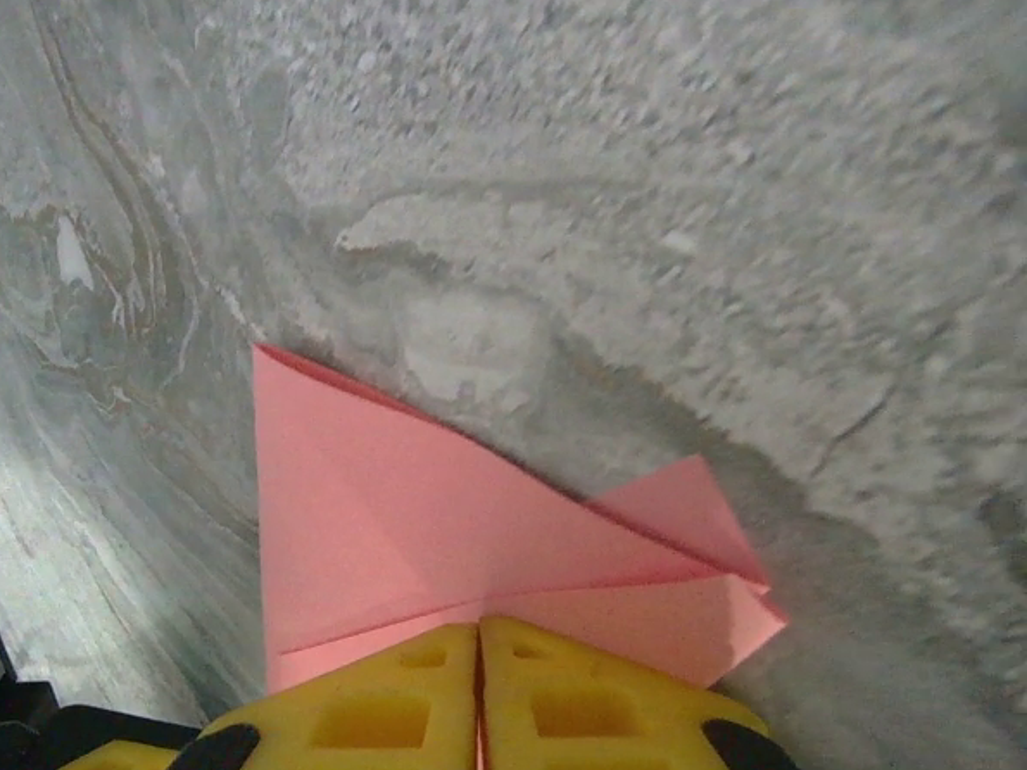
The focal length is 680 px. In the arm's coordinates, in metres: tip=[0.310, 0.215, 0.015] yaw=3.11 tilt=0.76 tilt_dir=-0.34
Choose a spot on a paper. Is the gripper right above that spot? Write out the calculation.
Paper: at (399, 529)
Where the gripper would land: (493, 645)
Gap right in the picture: about -0.016 m
Gap up in the picture: about 0.012 m
Picture right, in the arm's axes = (cos(yaw), sin(yaw)) = (cos(3.11), sin(3.11)) = (-1.000, 0.032)
Picture up, in the arm's axes = (-sin(yaw), cos(yaw)) = (-0.032, -1.000)
Move = gap right * picture right + gap up * picture up = -0.016 * (-1.000, 0.032) + 0.012 * (-0.032, -1.000) = (0.016, -0.013) m
New position = tip + move = (0.310, 0.215) + (0.016, -0.013) = (0.326, 0.202) m
Length of the move = sqrt(0.016^2 + (-0.013)^2) = 0.021 m
Lined up (within 0.02 m)? 0.021 >= 0.02, so no
